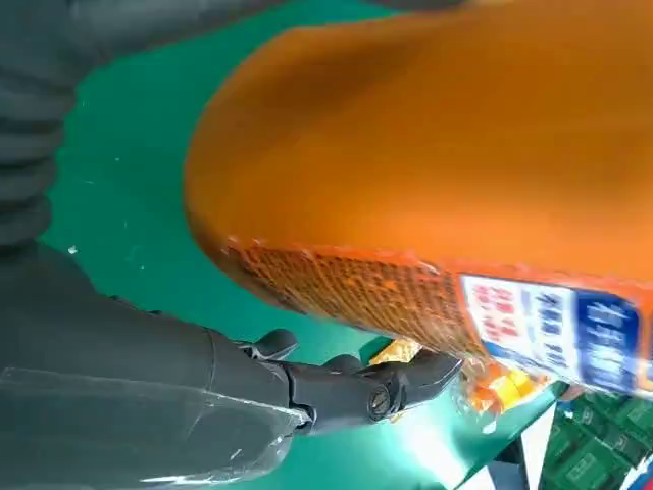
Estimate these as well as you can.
<question>How far from the camera would you say the spot at x=593, y=464 is?
(A) 225.4 cm
(B) 125.4 cm
(C) 405.2 cm</question>
<answer>(A) 225.4 cm</answer>
<question>Please tell me the depth of the spot at x=57, y=204 as seen from the camera.
(A) 30.0 cm
(B) 21.4 cm
(C) 15.3 cm</question>
<answer>(B) 21.4 cm</answer>
<question>I need the actual distance from the spot at x=593, y=464 to the spot at x=100, y=117, not the on-screen one.
(A) 283.7 cm
(B) 169.4 cm</question>
<answer>(A) 283.7 cm</answer>
<question>closer one? the spot at x=147, y=294 / the spot at x=142, y=87
(A) the spot at x=142, y=87
(B) the spot at x=147, y=294</question>
<answer>(A) the spot at x=142, y=87</answer>
<question>Please give distance of the spot at x=89, y=92 from the spot at x=142, y=87.
(A) 2.2 cm
(B) 1.2 cm
(C) 4.0 cm</question>
<answer>(A) 2.2 cm</answer>
<question>Say which is nearer to the lens: the spot at x=346, y=341 or the spot at x=89, y=92.
(A) the spot at x=346, y=341
(B) the spot at x=89, y=92</question>
<answer>(B) the spot at x=89, y=92</answer>
<question>What's the camera's distance to the spot at x=100, y=117?
(A) 7.7 cm
(B) 12.6 cm
(C) 33.7 cm
(D) 20.6 cm</question>
<answer>(D) 20.6 cm</answer>
<question>How far apart, point to point, are the spot at x=57, y=204 and the spot at x=147, y=294?
(A) 7.0 cm
(B) 3.8 cm
(C) 23.7 cm
(D) 12.9 cm</question>
<answer>(A) 7.0 cm</answer>
